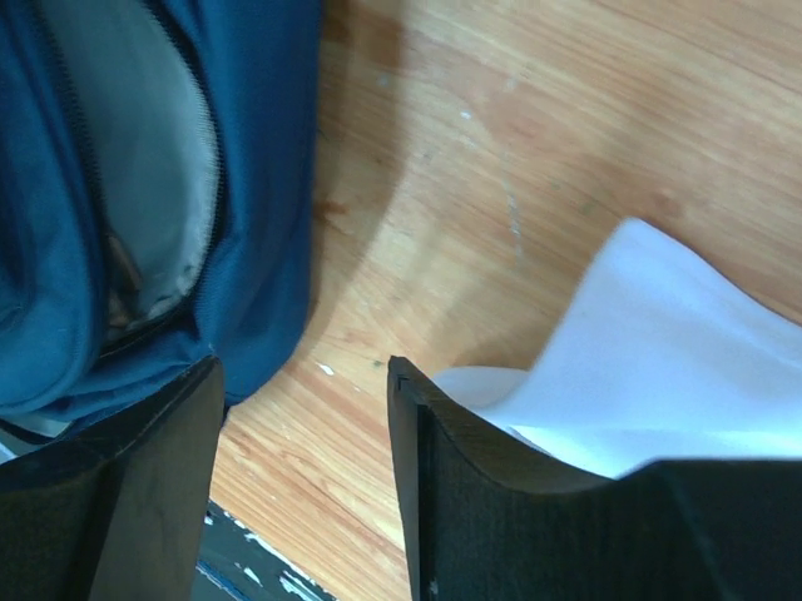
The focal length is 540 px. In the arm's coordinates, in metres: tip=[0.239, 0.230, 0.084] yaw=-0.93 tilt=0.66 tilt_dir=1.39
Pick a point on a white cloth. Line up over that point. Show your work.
White cloth: at (676, 374)
Spot straight below the gripper: (394, 288)
Error right in the image ≈ 0.091 m
Error up in the image ≈ 0.001 m
Image right, in the arm's axes = (cos(yaw), sin(yaw)) = (cos(-0.93), sin(-0.93)) = (0.598, -0.802)
Image up, in the arm's axes = (-sin(yaw), cos(yaw)) = (0.802, 0.598)
Move = error right * image right + error up * image up = 0.091 * (0.598, -0.802) + 0.001 * (0.802, 0.598) = (0.055, -0.072) m
Goal = tip + move = (0.239, 0.230) + (0.055, -0.072) = (0.294, 0.158) m
Length of the move = sqrt(0.055^2 + (-0.072)^2) = 0.091 m
Lined up before moving (within 0.02 m)? 0.091 >= 0.02, so no
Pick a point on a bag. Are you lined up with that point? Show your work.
Bag: at (59, 144)
Spot straight below the gripper: (394, 288)
Error right in the image ≈ -0.075 m
Error up in the image ≈ 0.056 m
Image right, in the arm's axes = (cos(yaw), sin(yaw)) = (cos(-0.93), sin(-0.93)) = (0.598, -0.802)
Image up, in the arm's axes = (-sin(yaw), cos(yaw)) = (0.802, 0.598)
Move = error right * image right + error up * image up = -0.075 * (0.598, -0.802) + 0.056 * (0.802, 0.598) = (0.000, 0.094) m
Goal = tip + move = (0.239, 0.230) + (0.000, 0.094) = (0.239, 0.324) m
Length of the move = sqrt(0.000^2 + 0.094^2) = 0.094 m
Lined up (within 0.02 m)? 0.094 >= 0.02, so no
